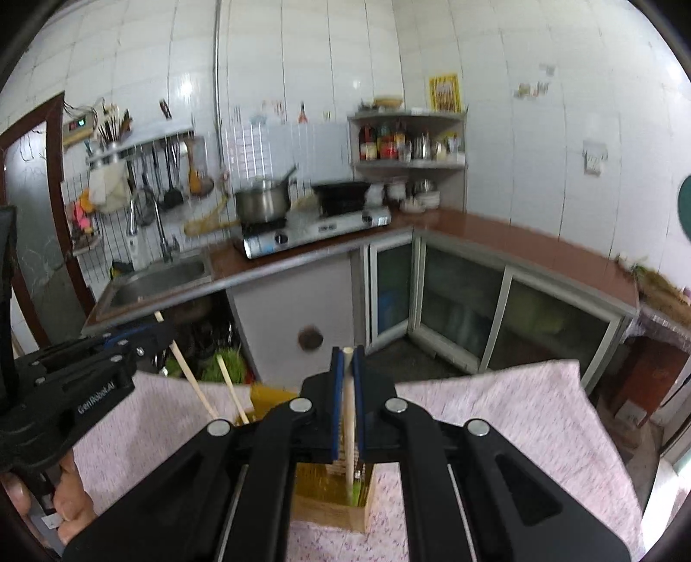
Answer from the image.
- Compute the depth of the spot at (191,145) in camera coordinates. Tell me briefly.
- In camera coordinates, the spot at (191,145) has a depth of 39.8 in.
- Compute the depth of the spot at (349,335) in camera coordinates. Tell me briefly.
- In camera coordinates, the spot at (349,335) has a depth of 54.9 in.
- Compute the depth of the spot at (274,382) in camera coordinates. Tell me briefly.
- In camera coordinates, the spot at (274,382) has a depth of 46.4 in.
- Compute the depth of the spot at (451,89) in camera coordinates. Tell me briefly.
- In camera coordinates, the spot at (451,89) has a depth of 50.6 in.
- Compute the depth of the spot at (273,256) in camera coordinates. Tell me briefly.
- In camera coordinates, the spot at (273,256) has a depth of 39.1 in.
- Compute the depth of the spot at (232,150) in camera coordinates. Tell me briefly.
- In camera coordinates, the spot at (232,150) has a depth of 46.4 in.
